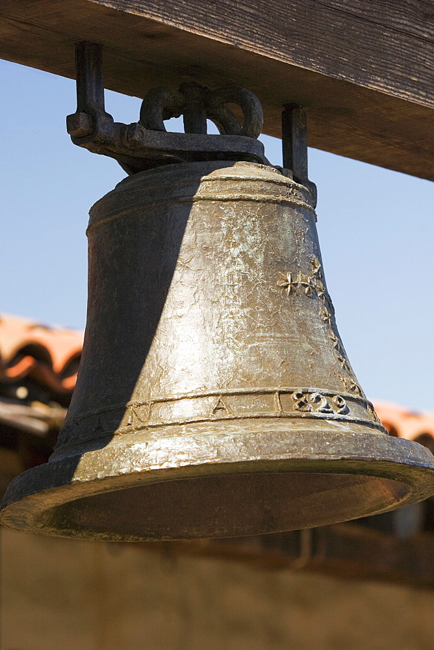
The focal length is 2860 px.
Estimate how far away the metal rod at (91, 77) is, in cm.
318.7
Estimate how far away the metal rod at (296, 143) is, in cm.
335.3
